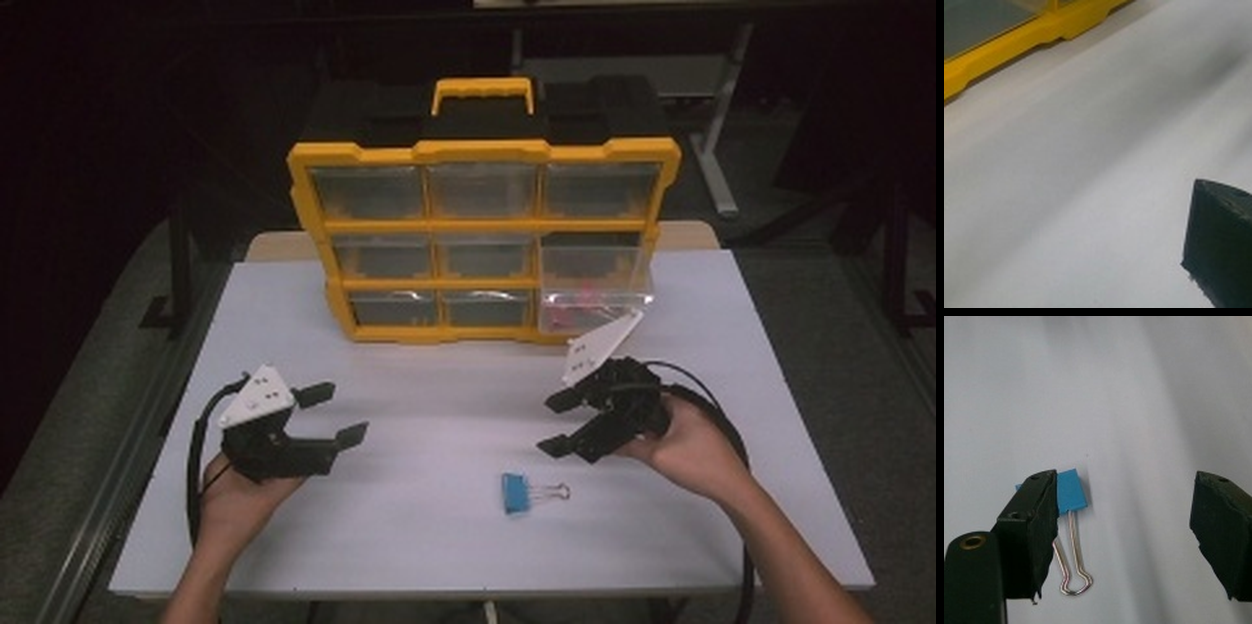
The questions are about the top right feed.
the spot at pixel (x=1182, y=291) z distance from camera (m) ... 0.206
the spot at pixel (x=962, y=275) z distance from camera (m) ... 0.194
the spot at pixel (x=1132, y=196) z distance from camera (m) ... 0.248
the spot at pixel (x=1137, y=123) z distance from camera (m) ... 0.297
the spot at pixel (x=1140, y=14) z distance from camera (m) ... 0.417
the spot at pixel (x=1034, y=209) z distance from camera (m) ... 0.230
